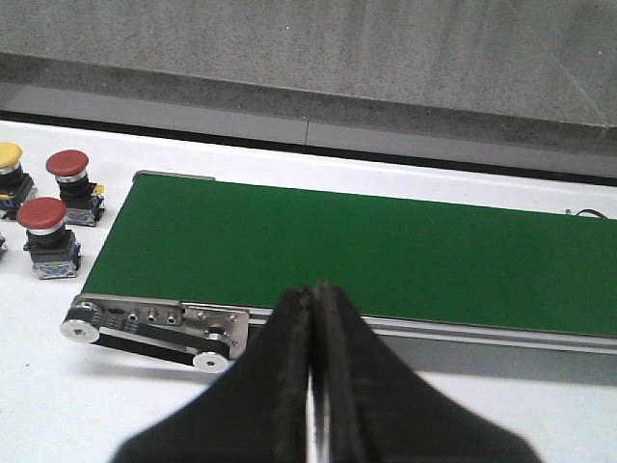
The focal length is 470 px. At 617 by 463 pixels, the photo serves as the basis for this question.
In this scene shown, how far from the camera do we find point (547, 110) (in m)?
0.61

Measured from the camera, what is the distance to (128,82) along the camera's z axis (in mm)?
586

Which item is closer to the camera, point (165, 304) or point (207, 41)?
point (165, 304)

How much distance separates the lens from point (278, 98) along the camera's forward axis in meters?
0.59

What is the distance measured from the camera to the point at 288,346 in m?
0.09

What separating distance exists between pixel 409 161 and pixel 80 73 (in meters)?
0.43

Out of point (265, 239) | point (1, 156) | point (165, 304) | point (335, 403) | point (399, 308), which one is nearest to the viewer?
point (335, 403)

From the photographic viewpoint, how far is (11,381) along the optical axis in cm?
37.2

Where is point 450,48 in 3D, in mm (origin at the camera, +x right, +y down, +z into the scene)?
(218, -249, 735)

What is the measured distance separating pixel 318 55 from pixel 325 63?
25 mm

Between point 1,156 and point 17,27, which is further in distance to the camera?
point 17,27

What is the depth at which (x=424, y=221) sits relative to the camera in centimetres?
46.2

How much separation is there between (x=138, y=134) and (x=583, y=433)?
58.9cm

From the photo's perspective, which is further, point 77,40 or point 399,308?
point 77,40

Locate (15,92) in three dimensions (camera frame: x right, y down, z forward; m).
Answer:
(-0.374, -0.150, 0.608)

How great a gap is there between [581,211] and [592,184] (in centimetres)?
7.7

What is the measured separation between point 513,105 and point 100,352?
0.55 m

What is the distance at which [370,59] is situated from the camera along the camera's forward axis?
0.67 metres

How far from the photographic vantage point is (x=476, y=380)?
419 mm

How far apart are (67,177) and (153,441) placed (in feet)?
1.49

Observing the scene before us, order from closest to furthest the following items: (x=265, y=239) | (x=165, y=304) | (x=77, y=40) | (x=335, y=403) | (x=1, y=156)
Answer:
(x=335, y=403), (x=165, y=304), (x=265, y=239), (x=1, y=156), (x=77, y=40)

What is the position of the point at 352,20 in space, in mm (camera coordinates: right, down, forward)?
(71, -311, 781)

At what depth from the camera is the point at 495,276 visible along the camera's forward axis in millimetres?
417
